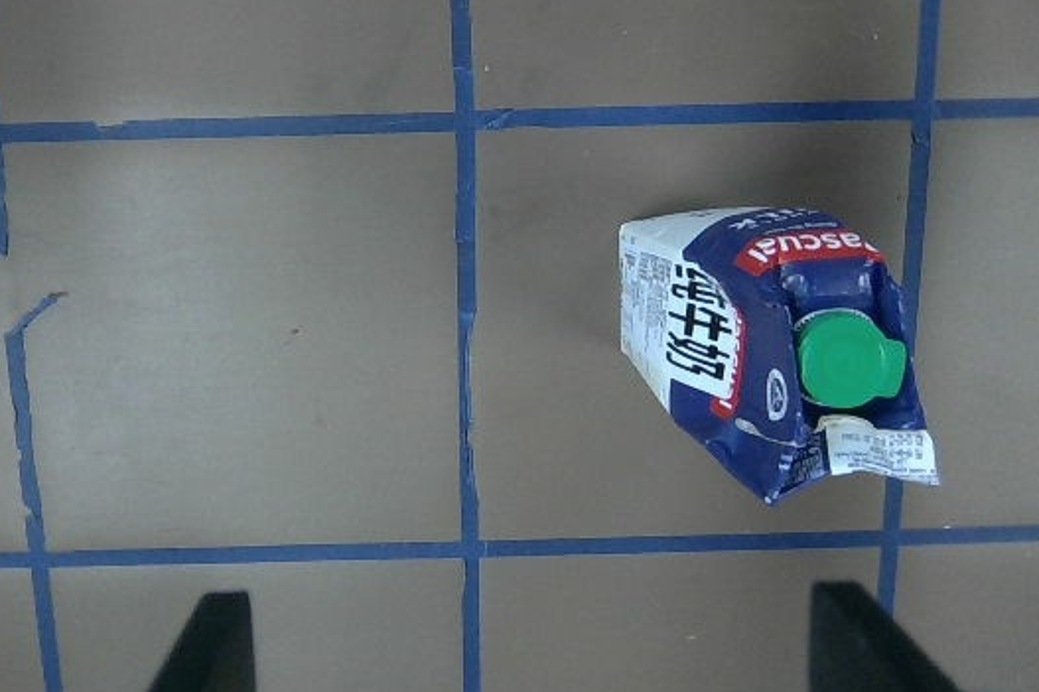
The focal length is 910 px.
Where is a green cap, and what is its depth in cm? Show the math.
Pixel: (850, 363)
Endpoints: (799, 358), (905, 358)
Span in pixels = 905 - 799 = 106 px
Actual span: about 3.5 cm
Depth = focal length * actual span / span in pixels = 910 * 3.5 / 106 = 30.0 cm
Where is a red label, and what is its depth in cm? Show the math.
Pixel: (761, 255)
Endpoints: (735, 258), (864, 241)
Span in pixels = sqrt((864 - 735)^2 + (258 - 241)^2) = 130 px
Actual span: about 4.5 cm
Depth = focal length * actual span / span in pixels = 910 * 4.5 / 130 = 31.5 cm
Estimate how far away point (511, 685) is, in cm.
53.7
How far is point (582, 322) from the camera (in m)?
0.50
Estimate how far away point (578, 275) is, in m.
0.49
